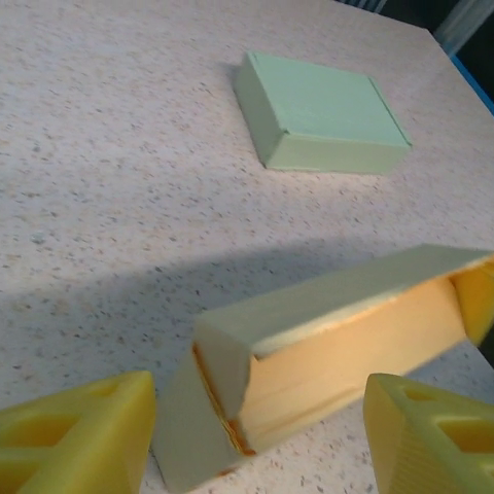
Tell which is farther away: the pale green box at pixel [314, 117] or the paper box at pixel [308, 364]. The pale green box is deeper.
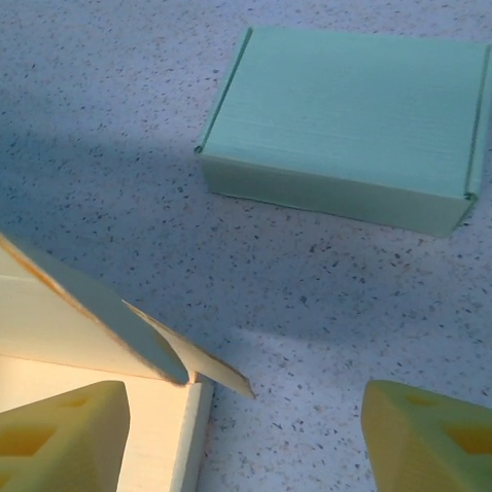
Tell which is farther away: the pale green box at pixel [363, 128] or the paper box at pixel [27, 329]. The pale green box is deeper.
